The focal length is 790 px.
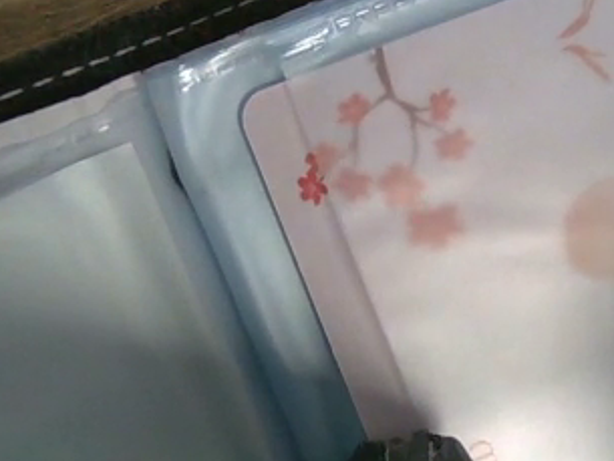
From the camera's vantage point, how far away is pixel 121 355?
7.5cm

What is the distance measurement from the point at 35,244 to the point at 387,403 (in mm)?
42

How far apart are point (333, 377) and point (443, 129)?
0.098ft

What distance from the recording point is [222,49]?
0.254ft

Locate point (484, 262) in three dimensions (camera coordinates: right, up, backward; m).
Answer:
(0.020, -0.004, -0.089)

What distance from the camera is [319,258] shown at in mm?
84

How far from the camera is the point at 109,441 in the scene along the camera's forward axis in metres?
0.075

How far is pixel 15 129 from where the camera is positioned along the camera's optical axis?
0.071 m

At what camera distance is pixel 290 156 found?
80 millimetres

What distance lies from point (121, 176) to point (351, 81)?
2.4cm

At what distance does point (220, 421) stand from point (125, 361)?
12 millimetres

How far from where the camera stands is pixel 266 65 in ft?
0.257

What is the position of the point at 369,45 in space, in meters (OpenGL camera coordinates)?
(0.006, 0.019, -0.080)

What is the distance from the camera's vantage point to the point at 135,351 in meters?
0.075

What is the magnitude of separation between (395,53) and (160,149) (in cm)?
2.5

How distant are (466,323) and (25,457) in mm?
47

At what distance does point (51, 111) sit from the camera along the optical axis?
0.072 meters

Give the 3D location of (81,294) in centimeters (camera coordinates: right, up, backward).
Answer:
(-2.0, -0.6, -7.2)
